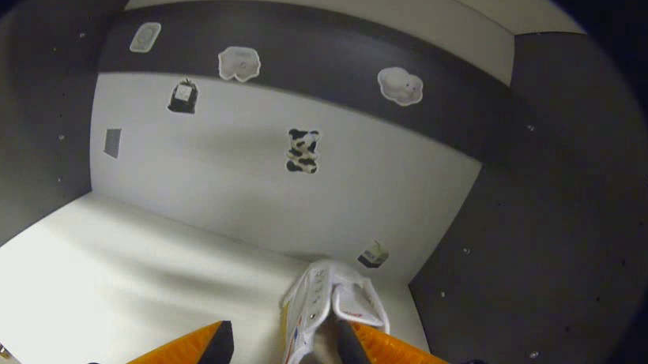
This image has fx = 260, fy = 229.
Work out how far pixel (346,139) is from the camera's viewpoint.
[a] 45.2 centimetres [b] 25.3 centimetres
b
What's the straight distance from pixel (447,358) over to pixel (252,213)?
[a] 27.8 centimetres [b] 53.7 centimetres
a
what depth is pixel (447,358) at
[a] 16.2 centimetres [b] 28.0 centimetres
a
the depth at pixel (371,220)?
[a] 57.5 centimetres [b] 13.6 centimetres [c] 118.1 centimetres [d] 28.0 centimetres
d
